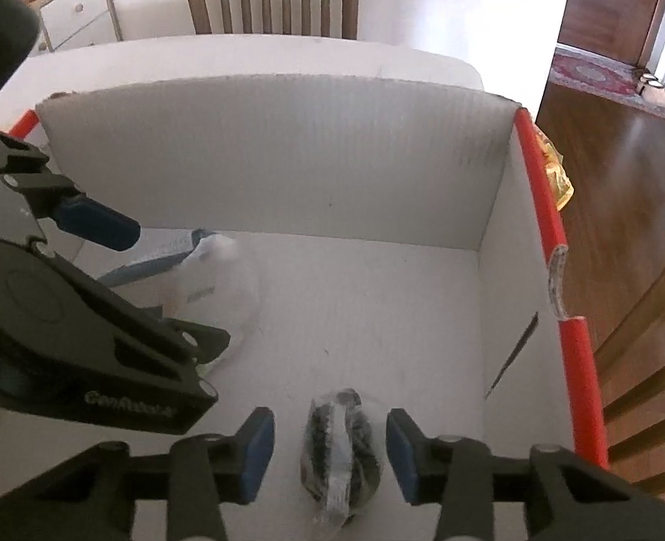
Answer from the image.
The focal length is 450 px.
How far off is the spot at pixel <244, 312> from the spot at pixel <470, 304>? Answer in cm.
12.3
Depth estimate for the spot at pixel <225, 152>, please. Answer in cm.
23.8
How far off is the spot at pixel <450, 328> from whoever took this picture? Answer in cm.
23.5
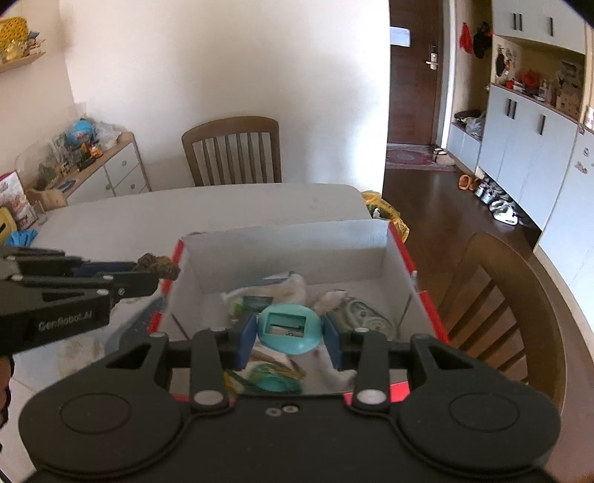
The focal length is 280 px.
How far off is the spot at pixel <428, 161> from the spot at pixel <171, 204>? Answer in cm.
256.7
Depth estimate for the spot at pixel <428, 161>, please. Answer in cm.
240.8
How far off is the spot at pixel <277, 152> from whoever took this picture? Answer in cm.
116.8
